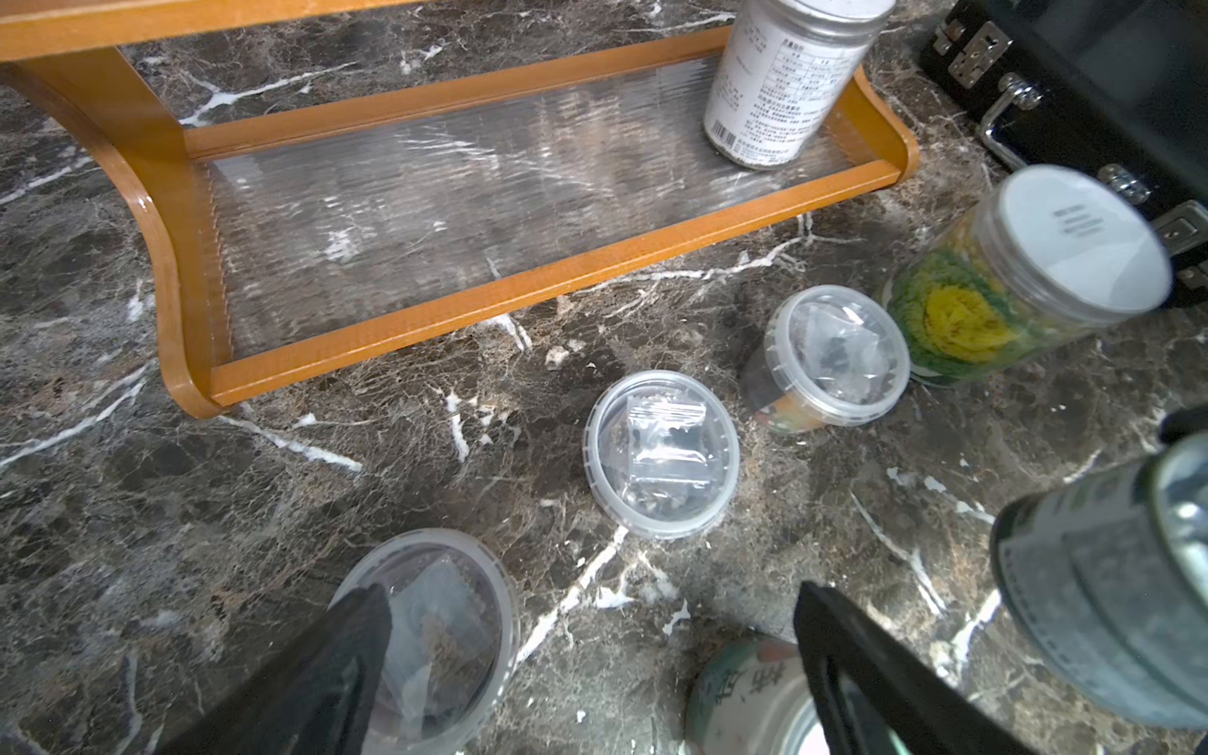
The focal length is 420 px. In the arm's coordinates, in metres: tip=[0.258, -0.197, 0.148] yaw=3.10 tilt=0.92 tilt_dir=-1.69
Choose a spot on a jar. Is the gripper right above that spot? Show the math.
Jar: at (1051, 263)
Spot straight below the gripper: (567, 592)
Gap right in the image: about 0.221 m
Gap up in the image: about 0.131 m
Image right, in the arm's axes = (cos(yaw), sin(yaw)) = (cos(3.10), sin(3.10)) = (-0.999, 0.042)
Image up, in the arm's axes = (-sin(yaw), cos(yaw)) = (-0.042, -0.999)
Move = gap right * image right + gap up * image up = 0.221 * (-0.999, 0.042) + 0.131 * (-0.042, -0.999) = (-0.226, -0.122) m
New position = tip + move = (0.258, -0.197) + (-0.226, -0.122) = (0.032, -0.319) m
Distance to move = sqrt((-0.226)^2 + (-0.122)^2) = 0.257 m
Lined up (within 0.02 m)? 0.257 >= 0.02, so no
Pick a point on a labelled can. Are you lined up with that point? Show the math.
Labelled can: at (799, 45)
Spot straight below the gripper: (567, 592)
Gap right in the image: about 0.116 m
Gap up in the image: about 0.255 m
Image right, in the arm's axes = (cos(yaw), sin(yaw)) = (cos(3.10), sin(3.10)) = (-0.999, 0.042)
Image up, in the arm's axes = (-sin(yaw), cos(yaw)) = (-0.042, -0.999)
Move = gap right * image right + gap up * image up = 0.116 * (-0.999, 0.042) + 0.255 * (-0.042, -0.999) = (-0.127, -0.250) m
New position = tip + move = (0.258, -0.197) + (-0.127, -0.250) = (0.131, -0.447) m
Distance to move = sqrt((-0.127)^2 + (-0.250)^2) = 0.280 m
Lined up (within 0.02 m)? 0.280 >= 0.02, so no
